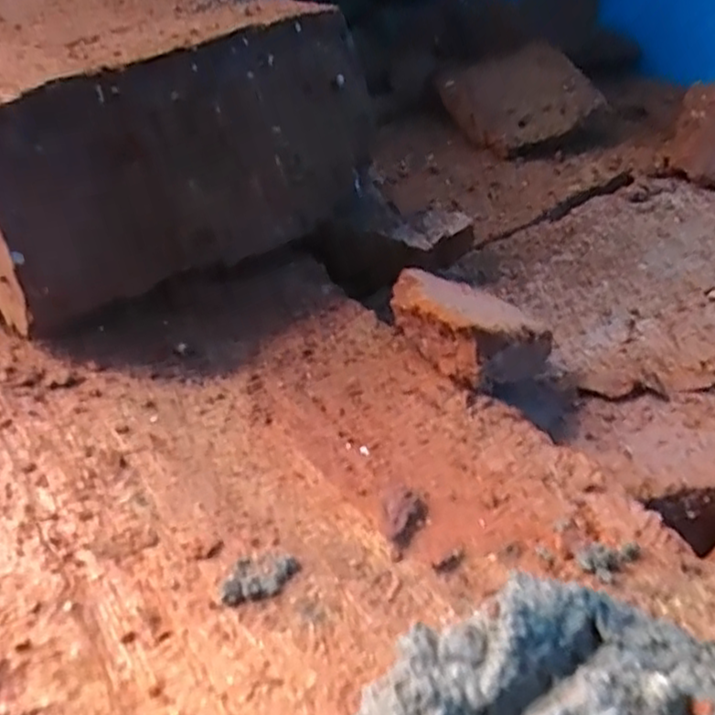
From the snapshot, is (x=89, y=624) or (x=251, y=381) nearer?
(x=89, y=624)

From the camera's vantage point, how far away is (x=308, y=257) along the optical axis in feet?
0.604

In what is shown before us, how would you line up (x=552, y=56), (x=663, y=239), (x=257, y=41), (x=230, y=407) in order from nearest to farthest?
(x=230, y=407) → (x=257, y=41) → (x=663, y=239) → (x=552, y=56)

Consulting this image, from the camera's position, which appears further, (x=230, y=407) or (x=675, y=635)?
(x=230, y=407)

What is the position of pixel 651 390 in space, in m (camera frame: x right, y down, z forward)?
(0.067, 0.008, 0.165)

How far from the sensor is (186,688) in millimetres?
98

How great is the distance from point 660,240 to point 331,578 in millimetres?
166

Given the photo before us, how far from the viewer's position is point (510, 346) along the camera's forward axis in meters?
0.147

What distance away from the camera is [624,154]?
0.279 m

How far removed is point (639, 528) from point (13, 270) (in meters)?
0.121

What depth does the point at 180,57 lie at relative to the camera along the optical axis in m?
0.151

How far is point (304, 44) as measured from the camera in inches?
6.96

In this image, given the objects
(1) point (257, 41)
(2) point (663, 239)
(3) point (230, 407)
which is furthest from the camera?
(2) point (663, 239)

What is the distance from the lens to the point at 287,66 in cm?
17.2

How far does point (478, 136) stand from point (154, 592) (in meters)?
0.229

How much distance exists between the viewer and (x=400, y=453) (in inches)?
5.29

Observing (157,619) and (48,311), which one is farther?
(48,311)

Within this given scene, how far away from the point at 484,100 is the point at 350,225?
127 millimetres

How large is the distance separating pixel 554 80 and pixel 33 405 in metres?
0.231

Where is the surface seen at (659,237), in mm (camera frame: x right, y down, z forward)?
(94, -37, 226)

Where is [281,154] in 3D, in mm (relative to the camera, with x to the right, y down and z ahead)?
(-18, -49, 175)

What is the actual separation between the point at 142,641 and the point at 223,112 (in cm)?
11.0

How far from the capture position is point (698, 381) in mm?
168
